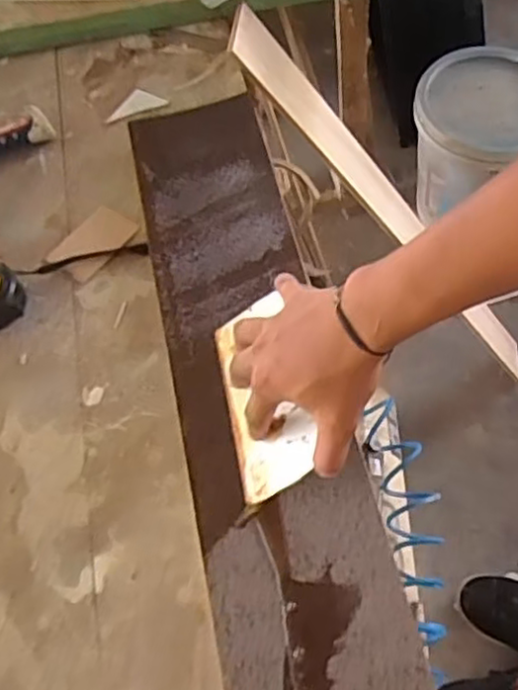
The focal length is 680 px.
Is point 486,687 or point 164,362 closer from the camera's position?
point 164,362

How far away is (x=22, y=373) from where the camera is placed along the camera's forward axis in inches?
24.67

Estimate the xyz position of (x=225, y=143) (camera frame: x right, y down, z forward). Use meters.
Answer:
(-0.030, -0.206, 0.680)

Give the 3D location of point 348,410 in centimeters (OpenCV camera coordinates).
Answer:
(6.2, 4.0, 45.2)

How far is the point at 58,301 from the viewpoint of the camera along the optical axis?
65.1 cm

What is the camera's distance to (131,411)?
596 millimetres

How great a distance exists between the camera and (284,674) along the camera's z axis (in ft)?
1.60

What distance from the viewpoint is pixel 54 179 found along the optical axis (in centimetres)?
72.0

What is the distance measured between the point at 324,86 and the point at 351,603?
1.72 metres

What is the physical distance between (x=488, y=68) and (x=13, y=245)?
107.1 cm

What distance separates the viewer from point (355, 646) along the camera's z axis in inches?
18.95

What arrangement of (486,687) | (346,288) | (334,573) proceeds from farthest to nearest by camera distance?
(486,687) → (334,573) → (346,288)

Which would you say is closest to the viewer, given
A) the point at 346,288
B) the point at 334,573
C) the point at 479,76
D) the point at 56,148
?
the point at 346,288

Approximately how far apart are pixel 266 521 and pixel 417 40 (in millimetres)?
1153

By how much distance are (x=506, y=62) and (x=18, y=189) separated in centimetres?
107.7

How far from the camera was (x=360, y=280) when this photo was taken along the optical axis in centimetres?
42.6

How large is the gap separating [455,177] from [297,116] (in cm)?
61.6

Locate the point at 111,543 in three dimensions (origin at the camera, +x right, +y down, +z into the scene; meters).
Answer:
(-0.100, 0.139, 0.554)

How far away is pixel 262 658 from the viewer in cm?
49.1

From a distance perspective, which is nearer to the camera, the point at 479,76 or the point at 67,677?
the point at 67,677

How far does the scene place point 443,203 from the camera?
4.668 ft

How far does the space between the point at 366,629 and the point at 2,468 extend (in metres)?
0.31

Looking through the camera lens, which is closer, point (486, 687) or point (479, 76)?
point (486, 687)
